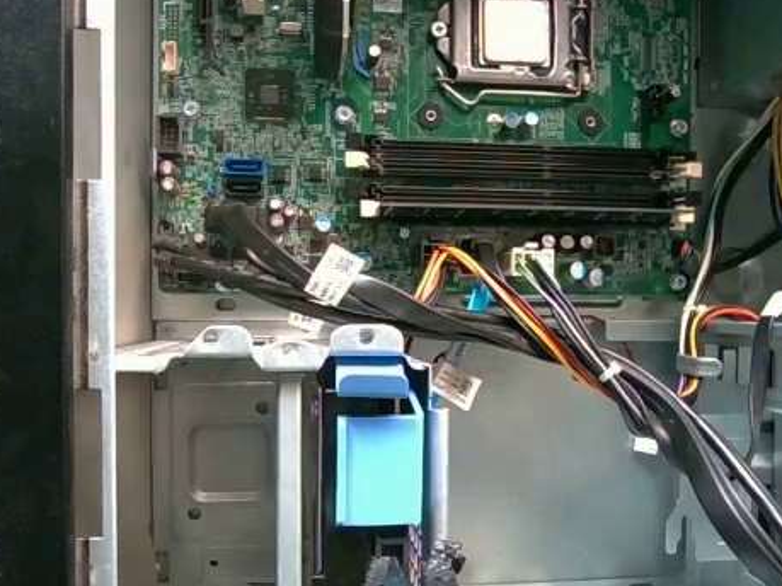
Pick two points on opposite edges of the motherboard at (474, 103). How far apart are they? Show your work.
Real size ≈ 24.3 cm
Edges: (157, 103), (690, 103)
Size in pixels = 690 - 157 = 533 px
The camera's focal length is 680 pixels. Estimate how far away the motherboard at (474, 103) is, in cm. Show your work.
Distance = focal length × real size / size in pixels = 680 × 24.3 / 533 = 31.0 cm
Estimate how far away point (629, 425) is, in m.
0.261
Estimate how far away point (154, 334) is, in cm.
29.8
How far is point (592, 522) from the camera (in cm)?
33.2
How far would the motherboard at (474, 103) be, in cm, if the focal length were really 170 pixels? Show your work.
Distance = focal length × real size / size in pixels = 170 × 24.3 / 533 = 7.8 cm
